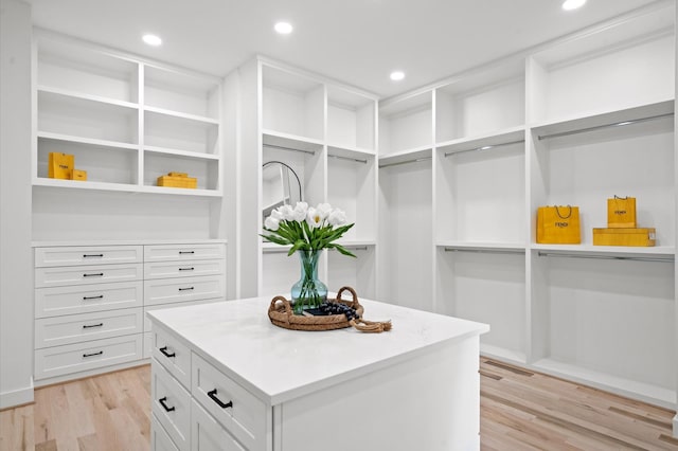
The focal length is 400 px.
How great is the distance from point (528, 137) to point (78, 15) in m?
3.39

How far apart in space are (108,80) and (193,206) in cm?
129

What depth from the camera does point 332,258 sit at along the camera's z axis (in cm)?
436

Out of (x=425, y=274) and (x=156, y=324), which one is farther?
(x=425, y=274)

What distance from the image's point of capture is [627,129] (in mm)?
2881

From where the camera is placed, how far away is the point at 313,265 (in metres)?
1.57

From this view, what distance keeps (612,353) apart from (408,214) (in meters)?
2.26

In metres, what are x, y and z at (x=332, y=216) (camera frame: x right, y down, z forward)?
(-0.03, -0.04, 1.56)

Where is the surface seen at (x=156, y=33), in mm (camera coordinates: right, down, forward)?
(-1367, -1439, 2975)

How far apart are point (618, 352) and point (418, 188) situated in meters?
2.30

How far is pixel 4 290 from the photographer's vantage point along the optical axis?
2.55 m

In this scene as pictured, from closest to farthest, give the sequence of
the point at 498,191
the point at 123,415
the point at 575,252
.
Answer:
the point at 123,415
the point at 575,252
the point at 498,191

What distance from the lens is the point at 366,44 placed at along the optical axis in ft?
10.5

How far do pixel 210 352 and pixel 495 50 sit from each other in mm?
3202

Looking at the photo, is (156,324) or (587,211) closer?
(156,324)

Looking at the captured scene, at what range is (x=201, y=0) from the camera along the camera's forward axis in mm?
2555

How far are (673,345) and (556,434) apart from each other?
1212 millimetres

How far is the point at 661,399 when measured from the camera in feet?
8.36

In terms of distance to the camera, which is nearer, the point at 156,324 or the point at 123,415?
the point at 156,324

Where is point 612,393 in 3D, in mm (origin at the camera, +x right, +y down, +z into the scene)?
(1889, 1158, 2742)

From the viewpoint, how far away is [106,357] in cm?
314

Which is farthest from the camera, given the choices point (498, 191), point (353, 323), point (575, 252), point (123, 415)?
point (498, 191)

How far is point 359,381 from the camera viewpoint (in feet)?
3.56
